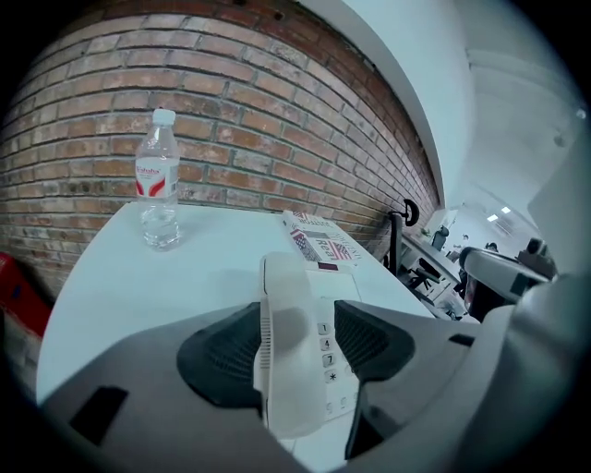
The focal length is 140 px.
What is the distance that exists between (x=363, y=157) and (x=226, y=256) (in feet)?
2.173

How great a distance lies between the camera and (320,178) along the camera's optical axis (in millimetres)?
523

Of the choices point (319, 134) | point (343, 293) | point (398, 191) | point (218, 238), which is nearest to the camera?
point (343, 293)

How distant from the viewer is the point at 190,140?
0.268 m

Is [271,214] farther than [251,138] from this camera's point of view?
Yes

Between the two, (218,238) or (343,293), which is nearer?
(343,293)

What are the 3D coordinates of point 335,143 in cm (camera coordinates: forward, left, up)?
(45.8, -14.6, 34.7)

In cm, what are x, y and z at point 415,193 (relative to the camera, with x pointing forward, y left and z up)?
(101.7, -107.6, 38.6)

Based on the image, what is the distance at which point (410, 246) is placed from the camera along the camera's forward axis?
123.6cm

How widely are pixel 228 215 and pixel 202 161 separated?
0.567ft

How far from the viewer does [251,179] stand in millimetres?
409

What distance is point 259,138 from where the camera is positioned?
13.65 inches

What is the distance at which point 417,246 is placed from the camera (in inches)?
45.98

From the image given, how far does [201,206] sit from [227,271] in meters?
0.271

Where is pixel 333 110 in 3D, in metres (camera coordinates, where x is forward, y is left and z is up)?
(0.376, -0.127, 0.433)

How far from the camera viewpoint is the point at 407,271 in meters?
2.258

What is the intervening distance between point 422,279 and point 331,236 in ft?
4.078

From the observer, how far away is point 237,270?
24.5 cm

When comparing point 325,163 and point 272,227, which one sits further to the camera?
point 325,163

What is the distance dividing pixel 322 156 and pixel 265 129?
227 millimetres

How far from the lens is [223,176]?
14.37 inches

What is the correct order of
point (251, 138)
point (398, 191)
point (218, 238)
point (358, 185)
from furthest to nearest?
point (398, 191) > point (358, 185) > point (251, 138) > point (218, 238)

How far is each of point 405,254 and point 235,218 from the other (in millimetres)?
2806
